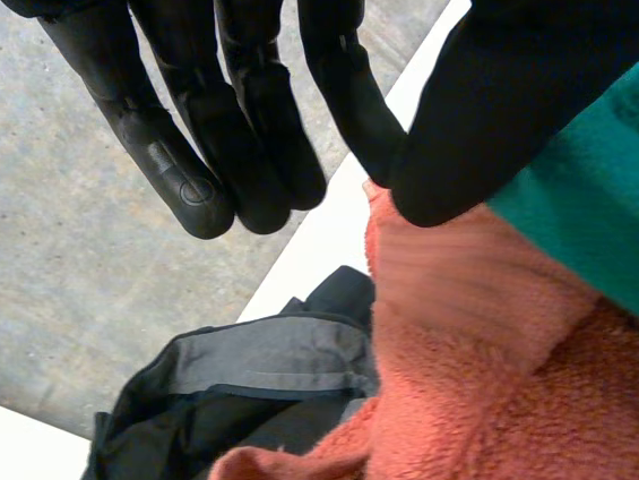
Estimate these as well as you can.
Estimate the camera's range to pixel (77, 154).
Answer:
about 43.2 cm
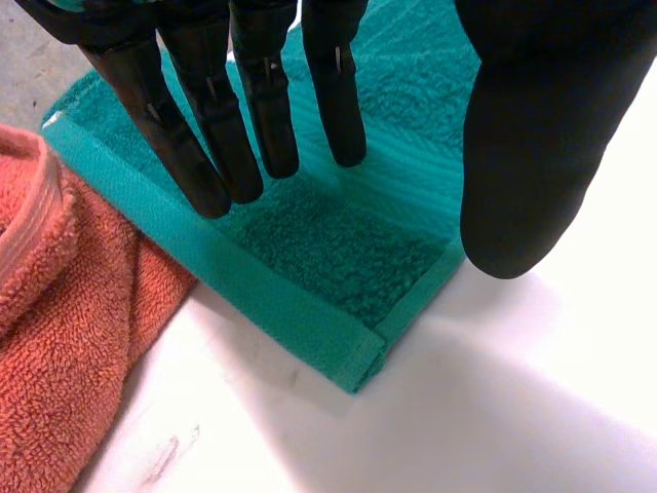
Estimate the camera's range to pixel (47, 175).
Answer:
about 13.8 cm
